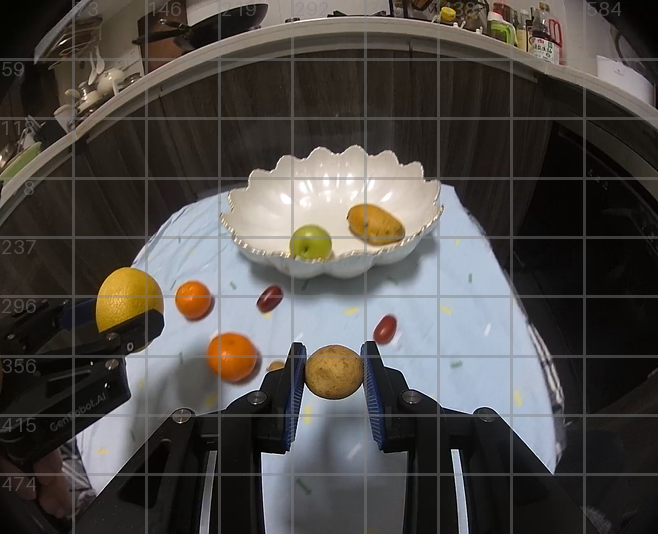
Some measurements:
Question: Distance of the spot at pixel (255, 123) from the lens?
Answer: 48.3 cm

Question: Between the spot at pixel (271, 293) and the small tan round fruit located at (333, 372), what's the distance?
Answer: 18.2 cm

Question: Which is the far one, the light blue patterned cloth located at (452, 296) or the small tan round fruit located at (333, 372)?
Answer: The light blue patterned cloth

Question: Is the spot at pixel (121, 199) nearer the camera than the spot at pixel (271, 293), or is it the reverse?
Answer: The spot at pixel (271, 293)

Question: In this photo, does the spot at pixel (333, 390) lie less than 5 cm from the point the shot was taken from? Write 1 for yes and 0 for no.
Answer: 0

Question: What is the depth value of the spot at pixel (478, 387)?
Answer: 18.4 cm

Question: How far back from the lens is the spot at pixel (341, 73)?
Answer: 40.0 cm

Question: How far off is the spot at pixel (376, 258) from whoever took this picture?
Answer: 23.8 cm

